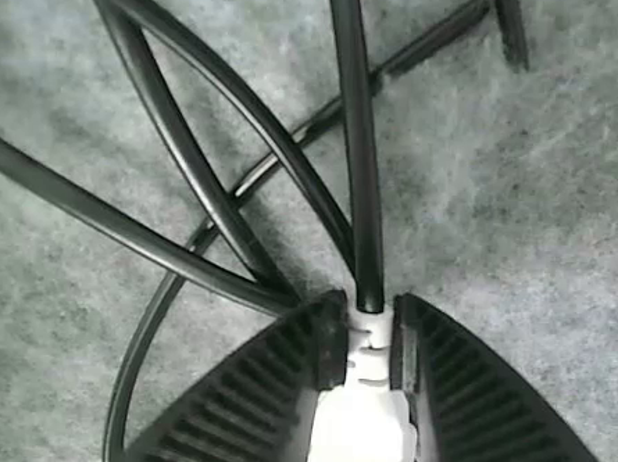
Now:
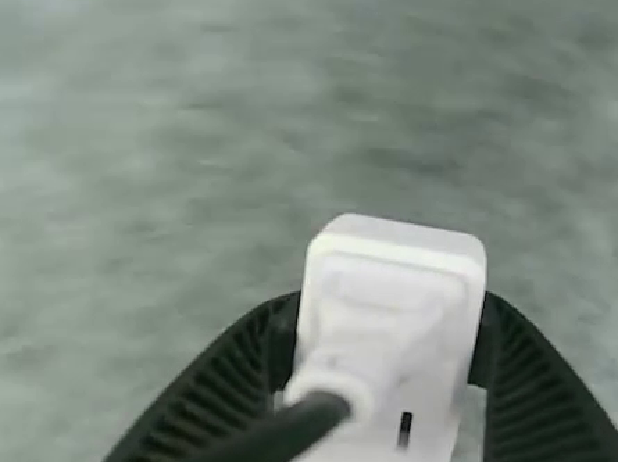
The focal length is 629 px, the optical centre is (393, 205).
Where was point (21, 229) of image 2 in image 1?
out of view
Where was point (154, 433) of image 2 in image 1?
on the gripper
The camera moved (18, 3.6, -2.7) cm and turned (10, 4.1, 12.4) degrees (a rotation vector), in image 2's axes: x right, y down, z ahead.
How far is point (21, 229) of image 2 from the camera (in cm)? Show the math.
Same point in image 1: out of view, so can't triangulate
Depth by eye ≈ 16.7 cm
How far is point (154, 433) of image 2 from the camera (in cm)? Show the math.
Same point in image 1: it moves with the camera, so can't triangulate
Depth by eye ≈ 8.8 cm
